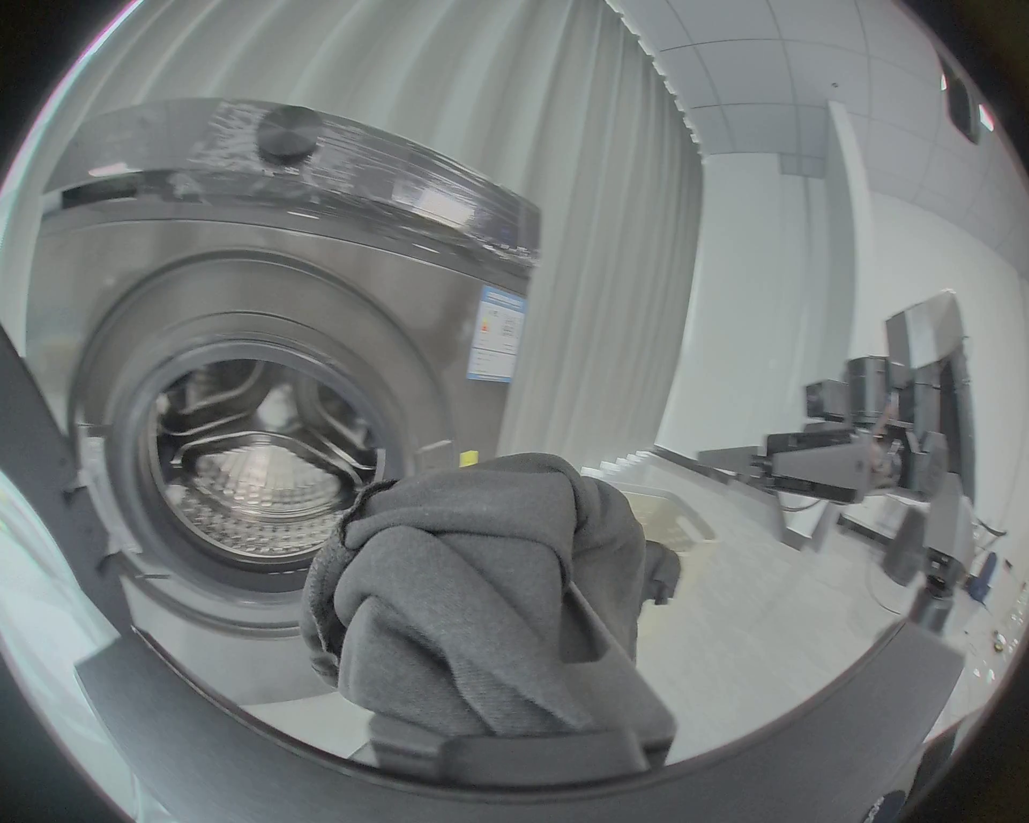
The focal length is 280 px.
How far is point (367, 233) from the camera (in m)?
0.202
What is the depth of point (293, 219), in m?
0.160
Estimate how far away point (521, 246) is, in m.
0.300
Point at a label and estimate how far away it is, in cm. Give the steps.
Location: (494, 335)
Edge pixels: (488, 381), (505, 290)
Span in the image = sqrt((505 - 488)^2 + (381 - 290)^2) = 93 px
Actual span: about 11.2 cm
Depth = focal length * actual span / span in the image = 280 * 11.2 / 93 = 33.7 cm
